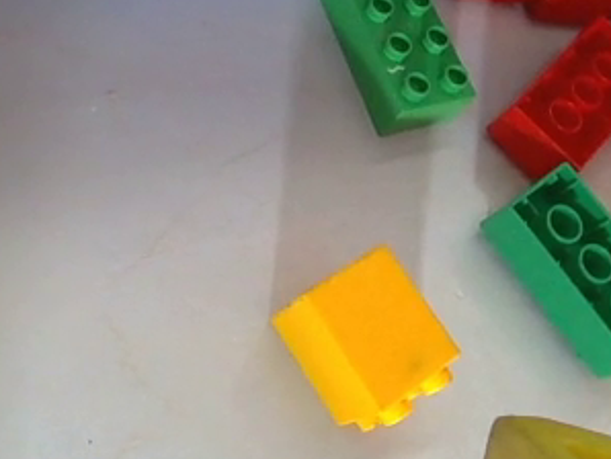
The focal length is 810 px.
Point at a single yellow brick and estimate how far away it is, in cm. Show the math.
Location: (365, 337)
Endpoints: (326, 280), (411, 406)
Span in the image = √((411 − 326)² + (406 − 280)²) = 152 px
Actual span ≈ 4.1 cm
Depth = focal length × actual span / span in the image = 810 × 4.1 / 152 = 21.8 cm
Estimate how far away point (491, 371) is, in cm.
26.1
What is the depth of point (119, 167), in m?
0.261
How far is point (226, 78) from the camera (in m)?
0.283
